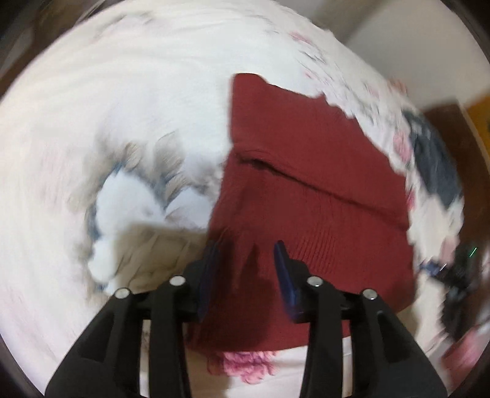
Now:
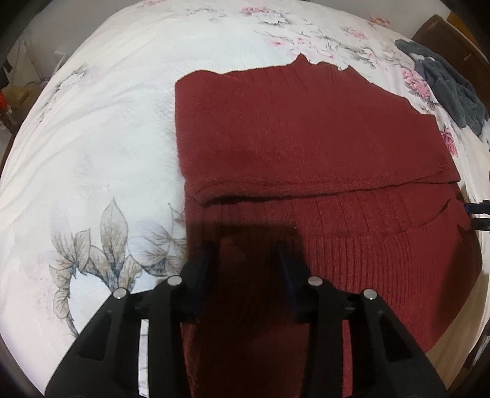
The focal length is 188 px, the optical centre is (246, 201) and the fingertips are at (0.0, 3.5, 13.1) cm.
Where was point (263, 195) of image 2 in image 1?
[279, 170]
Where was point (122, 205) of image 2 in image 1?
[180, 138]
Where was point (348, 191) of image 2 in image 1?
[326, 193]
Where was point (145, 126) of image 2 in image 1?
[206, 94]
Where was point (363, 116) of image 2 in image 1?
[350, 155]
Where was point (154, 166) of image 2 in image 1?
[210, 124]
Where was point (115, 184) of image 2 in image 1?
[176, 122]
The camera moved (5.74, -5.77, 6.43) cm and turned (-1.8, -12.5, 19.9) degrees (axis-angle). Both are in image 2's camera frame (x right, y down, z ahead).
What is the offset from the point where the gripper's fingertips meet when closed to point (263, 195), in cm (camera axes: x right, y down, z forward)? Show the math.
In image 1: (279, 170)
Lens distortion: small
Without the rotation = (279, 170) rotated by (1.8, 12.5, -19.9) degrees = (308, 145)
Parallax in y = 145 - 195 = -50 px
Pixels from centre = 145 - 201 = -56 px
Depth = (focal length · move down - pixels from centre · move ahead) / parallax = (188 · (-5.77) - (-56) · 6.43) / (-50) = (-1084.76 - (-360.08)) / (-50) = -724.68 / (-50) = 14.5 cm
Right of the camera = (x - centre x) · depth / focal length = (263 - 246) · 14.5 / 188 = 1.3 cm
Down from the camera = (y - centre y) · depth / focal length = (195 - 201) · 14.5 / 188 = -0.5 cm
From the fingertips = (right, down, depth) - fingertips = (1.3, -0.5, 14.5) - (0.0, 3.5, 13.1) = (1.3, -4.0, 1.4) cm
Between the fingers? no
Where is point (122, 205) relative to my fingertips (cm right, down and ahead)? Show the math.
In image 1: (180, 138)
Lens distortion: too large to triangulate
Estimated depth ≈ 13.9 cm
Right of the camera ≈ -11.0 cm
Down from the camera ≈ 0.3 cm
From the fingertips = (right, down, depth) - fingertips = (-11.0, 0.3, 13.9) - (0.0, 3.5, 13.1) = (-11.0, -3.2, 0.8) cm
Between the fingers? no
